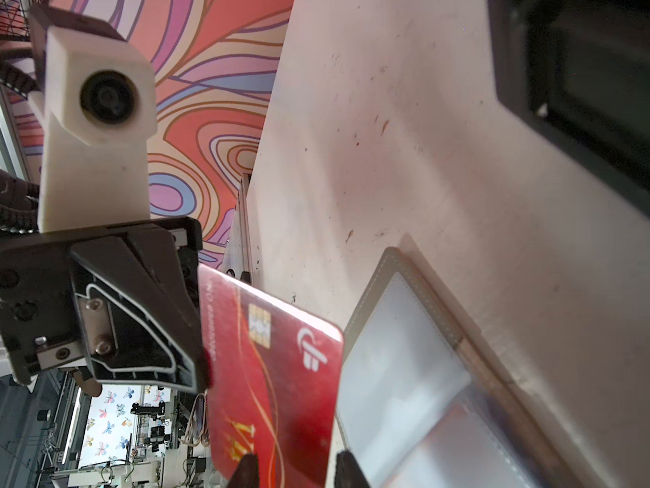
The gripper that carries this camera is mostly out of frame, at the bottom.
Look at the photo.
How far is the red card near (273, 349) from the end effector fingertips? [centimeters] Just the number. 3.4
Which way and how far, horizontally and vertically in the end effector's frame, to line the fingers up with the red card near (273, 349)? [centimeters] 0.5 to the left, 3.1 up
